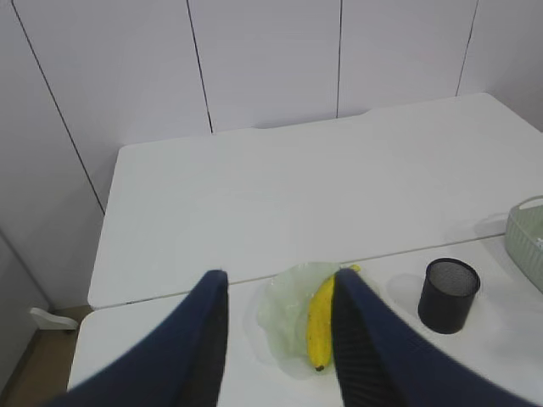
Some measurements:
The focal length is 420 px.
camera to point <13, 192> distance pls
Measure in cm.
128.9 cm

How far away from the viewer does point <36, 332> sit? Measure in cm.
161.3 cm

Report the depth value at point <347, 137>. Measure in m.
1.221 m

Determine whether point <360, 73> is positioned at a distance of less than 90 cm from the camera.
no

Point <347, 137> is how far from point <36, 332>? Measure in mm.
1380 mm

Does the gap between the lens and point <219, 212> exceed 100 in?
no

